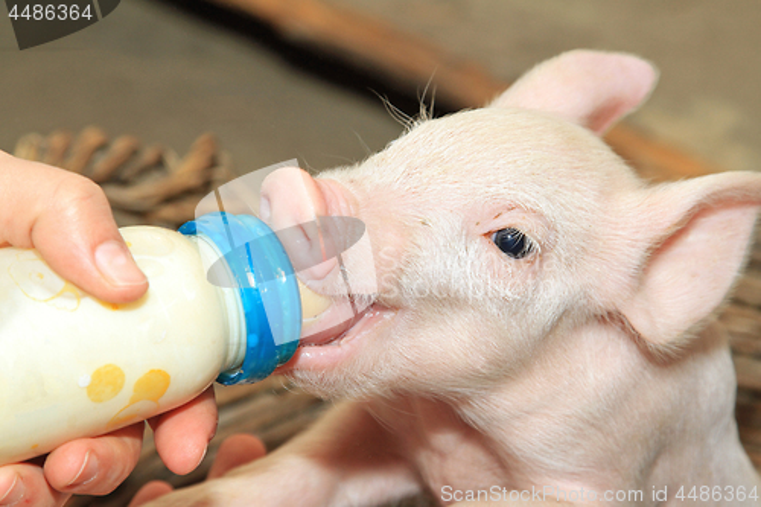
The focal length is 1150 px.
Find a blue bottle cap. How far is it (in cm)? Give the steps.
Pixel: (256, 290)
Opposite edges: (235, 215), (276, 367)
Apparent span = sqrt((276 - 235)**2 + (367 - 215)**2) = 157 px
Actual span ~ 4.0 cm
Depth = focal length * actual span / apparent span = 1150 * 4.0 / 157 = 29.3 cm
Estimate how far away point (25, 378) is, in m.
0.254
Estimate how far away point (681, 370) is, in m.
0.386
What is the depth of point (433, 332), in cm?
33.7
